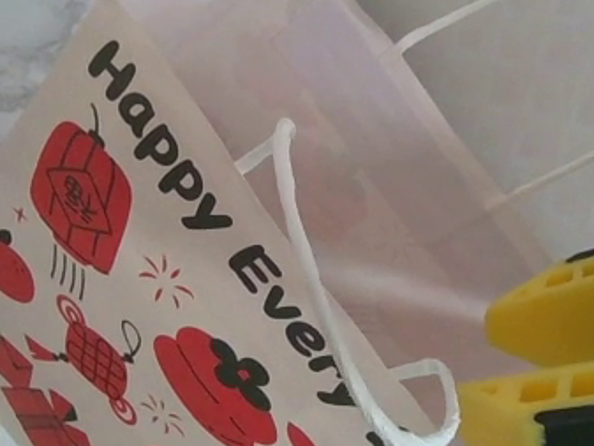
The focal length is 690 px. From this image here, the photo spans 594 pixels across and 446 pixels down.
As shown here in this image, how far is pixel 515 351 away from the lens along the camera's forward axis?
241mm

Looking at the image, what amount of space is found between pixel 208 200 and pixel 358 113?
0.112 meters

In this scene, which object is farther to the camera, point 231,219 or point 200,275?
point 200,275

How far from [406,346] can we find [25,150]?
7.52 inches

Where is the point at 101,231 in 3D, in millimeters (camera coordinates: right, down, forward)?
(-69, 3, 249)

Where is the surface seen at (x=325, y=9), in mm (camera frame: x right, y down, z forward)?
(12, -89, 284)

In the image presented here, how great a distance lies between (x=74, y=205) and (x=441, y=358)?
17.6 cm

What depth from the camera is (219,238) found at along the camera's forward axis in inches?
8.50

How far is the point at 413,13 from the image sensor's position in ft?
2.500

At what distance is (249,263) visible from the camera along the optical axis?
21.3 centimetres

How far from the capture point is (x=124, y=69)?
0.680ft

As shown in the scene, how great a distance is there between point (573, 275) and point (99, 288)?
0.569 feet

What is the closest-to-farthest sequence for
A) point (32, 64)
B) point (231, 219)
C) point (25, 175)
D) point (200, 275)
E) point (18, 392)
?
point (231, 219), point (200, 275), point (25, 175), point (18, 392), point (32, 64)

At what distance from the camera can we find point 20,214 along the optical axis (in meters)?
0.277

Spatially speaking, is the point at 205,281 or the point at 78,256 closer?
the point at 205,281

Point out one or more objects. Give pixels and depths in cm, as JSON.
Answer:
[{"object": "red-and-white paper bag", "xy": [193, 346], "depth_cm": 25.1}]

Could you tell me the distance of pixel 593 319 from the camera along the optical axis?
22.5cm

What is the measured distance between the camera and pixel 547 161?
69.4 cm
